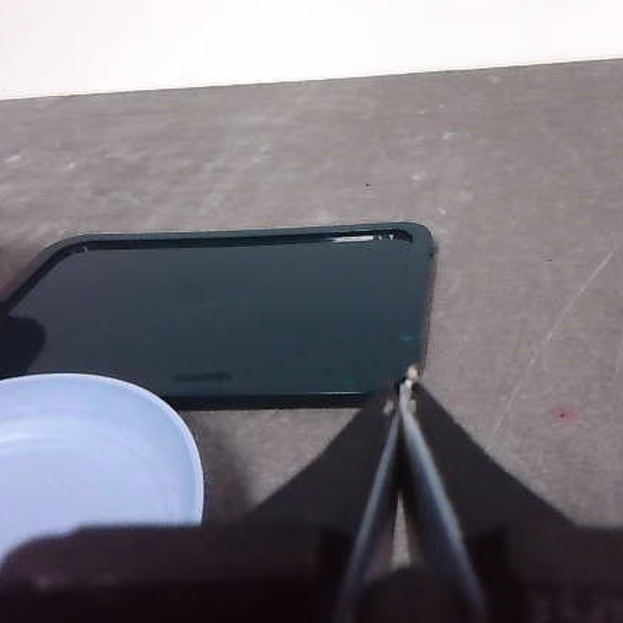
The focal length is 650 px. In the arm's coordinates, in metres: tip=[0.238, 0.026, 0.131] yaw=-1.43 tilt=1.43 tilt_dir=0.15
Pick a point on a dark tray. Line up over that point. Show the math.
Dark tray: at (214, 311)
Going straight down, the gripper lands: below the picture
Error right in the picture ≈ -0.111 m
Error up in the picture ≈ 0.216 m
Picture right, in the arm's axes = (cos(yaw), sin(yaw)) = (cos(-1.43), sin(-1.43)) = (0.140, -0.990)
Picture up, in the arm's axes = (-sin(yaw), cos(yaw)) = (0.990, 0.140)
Move = error right × picture right + error up × picture up = -0.111 × (0.140, -0.990) + 0.216 × (0.990, 0.140) = (0.198, 0.140) m
New position = tip + move = (0.238, 0.026) + (0.198, 0.140) = (0.436, 0.166) m
Distance to move = √(0.198² + 0.140²) = 0.242 m
Already lined up (within 0.02 m)? 0.242 ≥ 0.02, so no
